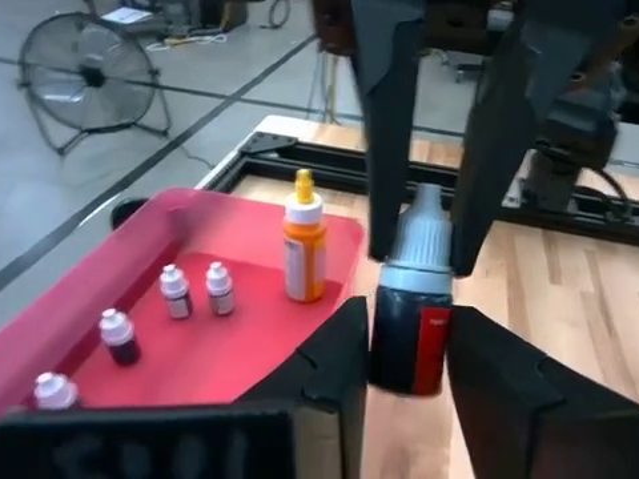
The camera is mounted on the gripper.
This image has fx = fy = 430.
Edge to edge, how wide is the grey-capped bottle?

1.7 cm

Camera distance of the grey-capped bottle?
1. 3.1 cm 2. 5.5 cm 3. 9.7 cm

3. 9.7 cm

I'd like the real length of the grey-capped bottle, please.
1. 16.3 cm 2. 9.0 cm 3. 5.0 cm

3. 5.0 cm

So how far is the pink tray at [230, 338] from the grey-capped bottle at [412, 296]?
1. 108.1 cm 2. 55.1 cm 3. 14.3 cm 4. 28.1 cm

4. 28.1 cm

